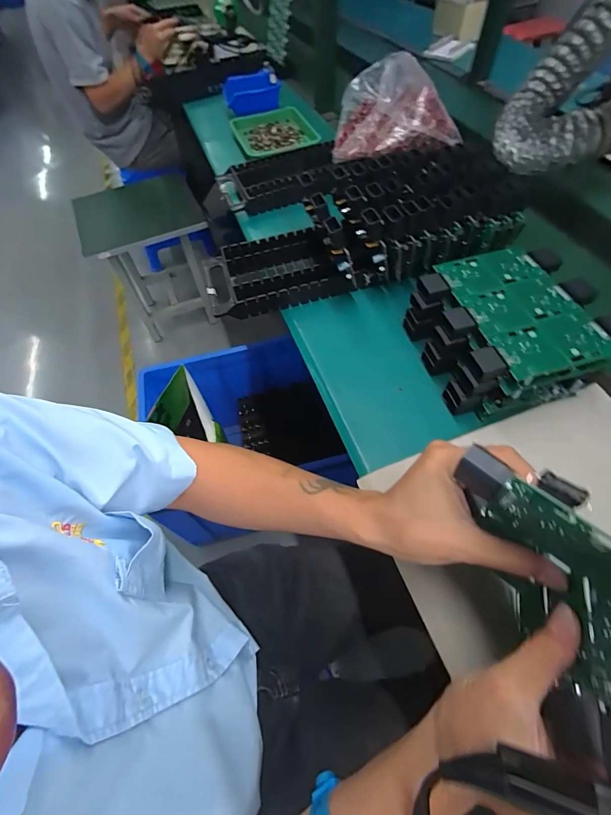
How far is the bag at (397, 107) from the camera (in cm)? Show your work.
Edges: (334, 140), (462, 141)
True span ≈ 24.4 cm
Span in the image = √((462 − 334)² + (141 − 140)²) = 128 px
Focal length ≈ 360 px
Distance = focal length × true span / span in the image = 360 × 24.4 / 128 = 68.6 cm
